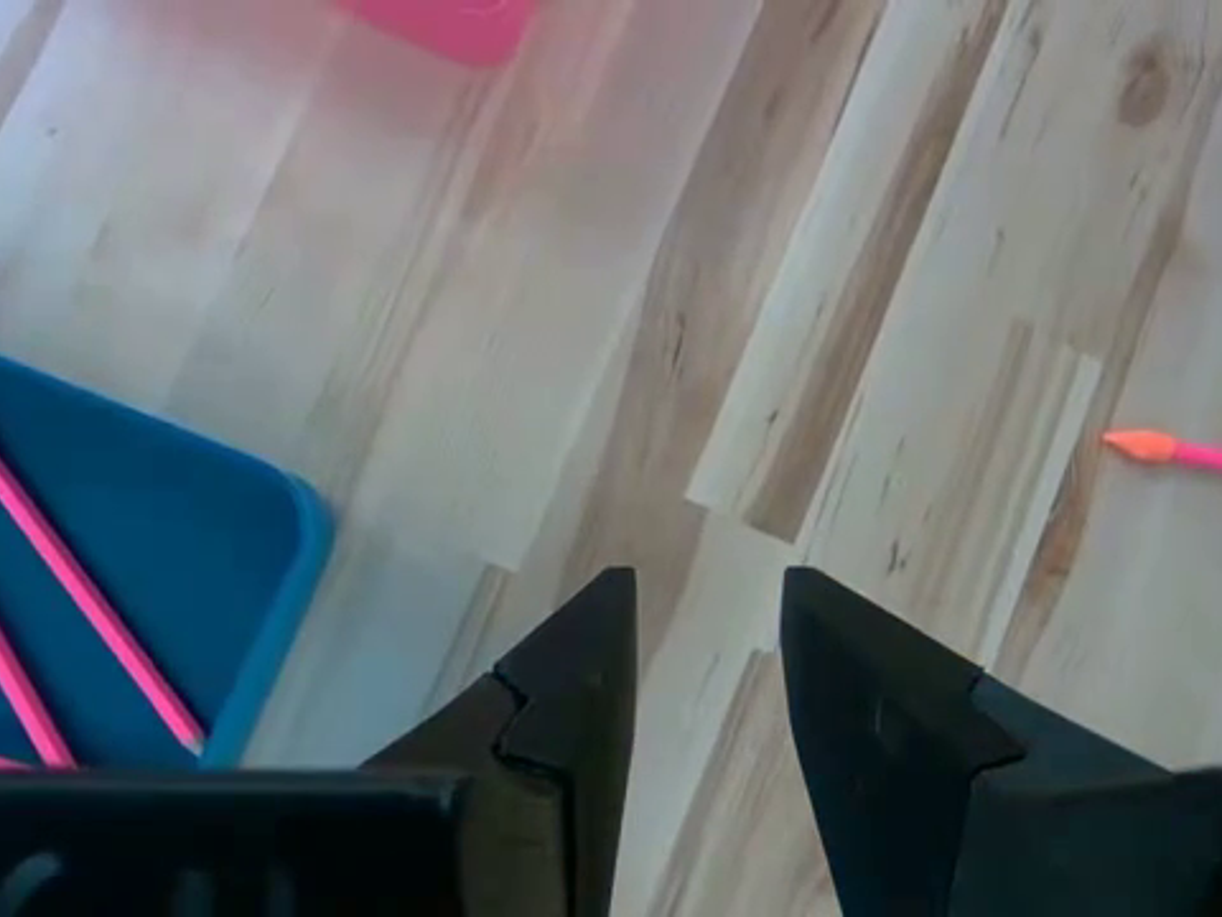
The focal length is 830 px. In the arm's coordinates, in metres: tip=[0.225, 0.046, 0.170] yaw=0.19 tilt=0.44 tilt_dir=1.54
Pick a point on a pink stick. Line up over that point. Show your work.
Pink stick: at (16, 500)
Where the gripper would land: (625, 561)
Gap right in the image ≈ -0.203 m
Gap up in the image ≈ 0.022 m
Image right, in the arm's axes = (cos(yaw), sin(yaw)) = (cos(0.19), sin(0.19)) = (0.982, 0.189)
Image up, in the arm's axes = (-sin(yaw), cos(yaw)) = (-0.189, 0.982)
Move = gap right × image right + gap up × image up = -0.203 × (0.982, 0.189) + 0.022 × (-0.189, 0.982) = (-0.204, -0.017) m
New position = tip + move = (0.225, 0.046) + (-0.204, -0.017) = (0.021, 0.029) m
Distance to move = √((-0.204)² + (-0.017)²) = 0.205 m
Lined up already (within 0.02 m)? 0.205 ≥ 0.02, so no
